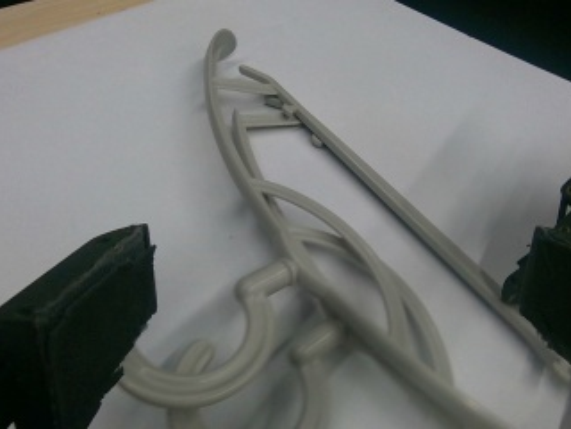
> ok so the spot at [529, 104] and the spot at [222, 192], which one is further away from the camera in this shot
the spot at [529, 104]
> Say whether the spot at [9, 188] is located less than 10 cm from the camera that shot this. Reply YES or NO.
NO
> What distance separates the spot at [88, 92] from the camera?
29 cm
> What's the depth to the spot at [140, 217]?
23 cm
